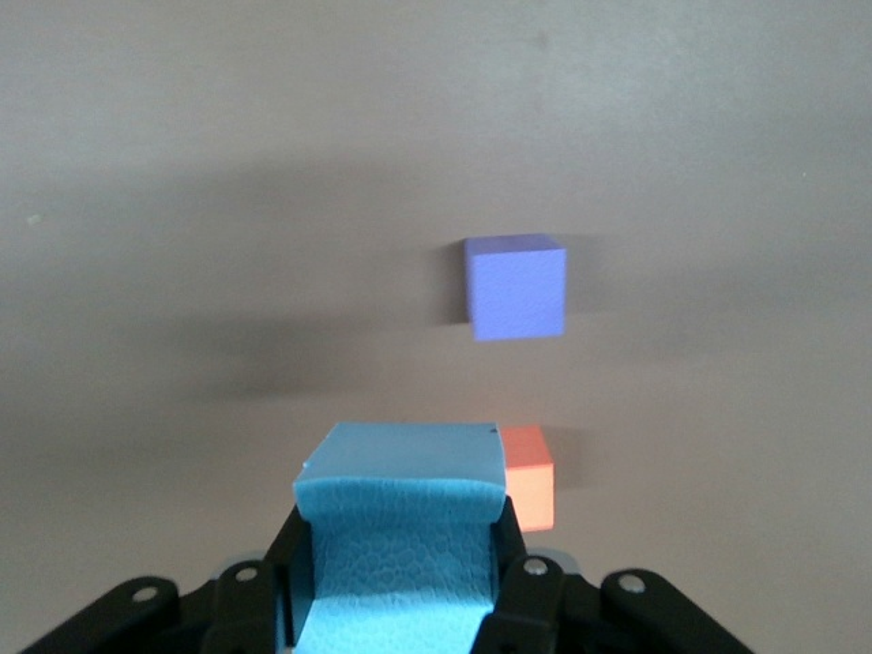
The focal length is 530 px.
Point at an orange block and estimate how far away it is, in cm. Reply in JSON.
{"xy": [527, 457], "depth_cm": 42.1}
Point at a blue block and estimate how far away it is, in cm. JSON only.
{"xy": [515, 273], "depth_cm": 34.6}
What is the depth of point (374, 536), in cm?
15.9
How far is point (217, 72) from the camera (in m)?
0.350
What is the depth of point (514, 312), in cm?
35.6
